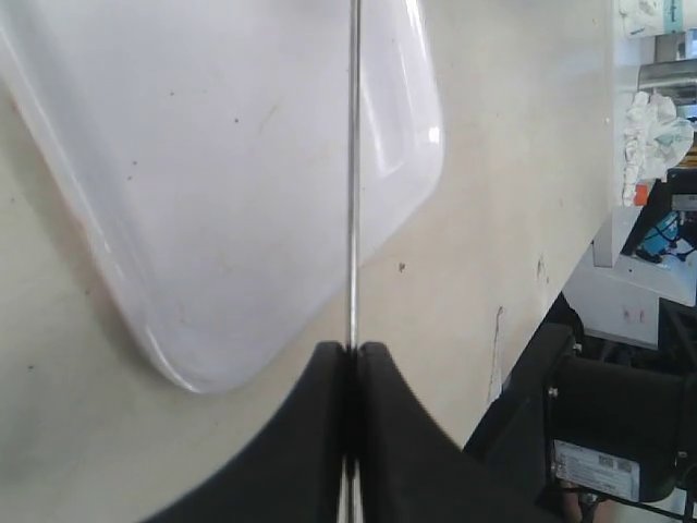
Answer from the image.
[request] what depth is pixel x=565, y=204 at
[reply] 54.9 cm.
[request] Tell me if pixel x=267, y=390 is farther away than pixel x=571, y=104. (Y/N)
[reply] N.
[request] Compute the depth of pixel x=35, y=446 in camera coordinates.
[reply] 12.9 cm.
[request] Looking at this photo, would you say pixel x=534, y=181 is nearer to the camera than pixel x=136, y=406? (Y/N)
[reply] N.
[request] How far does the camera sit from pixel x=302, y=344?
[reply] 21.0 cm.
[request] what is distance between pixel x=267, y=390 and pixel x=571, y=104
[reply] 47.6 cm.
